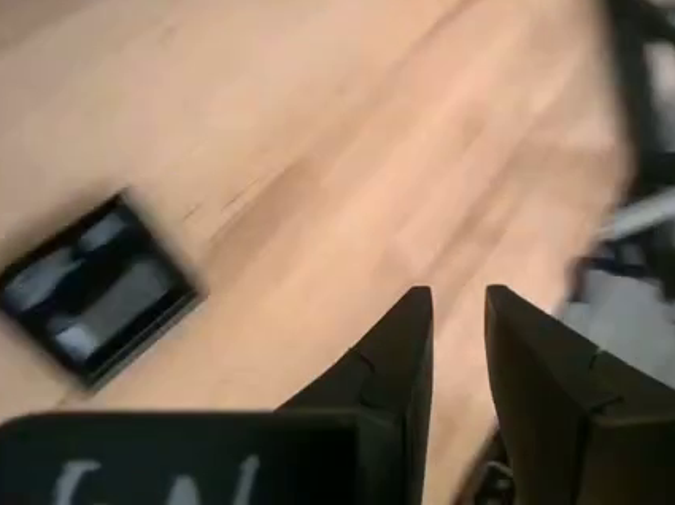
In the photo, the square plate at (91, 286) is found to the left of the gripper.
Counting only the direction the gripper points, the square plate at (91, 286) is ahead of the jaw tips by 3 inches.
